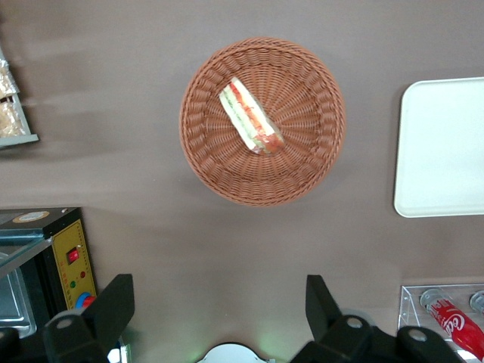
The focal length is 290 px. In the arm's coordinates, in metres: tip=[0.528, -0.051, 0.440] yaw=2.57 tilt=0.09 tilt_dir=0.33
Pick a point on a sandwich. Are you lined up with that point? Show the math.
Sandwich: at (251, 117)
Where the gripper would land: (248, 161)
Offset right in the picture ≈ 0.010 m
Offset up in the picture ≈ 0.086 m
Picture right, in the arm's axes = (cos(yaw), sin(yaw)) = (cos(2.57), sin(2.57)) = (-0.841, 0.541)
Picture up, in the arm's axes = (-sin(yaw), cos(yaw)) = (-0.541, -0.841)
Move = offset right × picture right + offset up × picture up = 0.010 × (-0.841, 0.541) + 0.086 × (-0.541, -0.841) = (-0.055, -0.067) m
Goal = tip + move = (0.528, -0.051) + (-0.055, -0.067) = (0.473, -0.118) m
Distance to move = √((-0.055)² + (-0.067)²) = 0.087 m
Lined up (within 0.02 m)? 0.087 ≥ 0.02, so no
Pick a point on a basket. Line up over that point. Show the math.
Basket: at (307, 170)
Where the gripper would land: (248, 161)
Offset right in the picture ≈ 0.114 m
Offset up in the picture ≈ -0.014 m
Picture right, in the arm's axes = (cos(yaw), sin(yaw)) = (cos(2.57), sin(2.57)) = (-0.841, 0.541)
Picture up, in the arm's axes = (-sin(yaw), cos(yaw)) = (-0.541, -0.841)
Move = offset right × picture right + offset up × picture up = 0.114 × (-0.841, 0.541) + (-0.014) × (-0.541, -0.841) = (-0.088, 0.073) m
Goal = tip + move = (0.528, -0.051) + (-0.088, 0.073) = (0.440, 0.022) m
Distance to move = √((-0.088)² + 0.073²) = 0.114 m
Already lined up (within 0.02 m)? 0.114 ≥ 0.02, so no
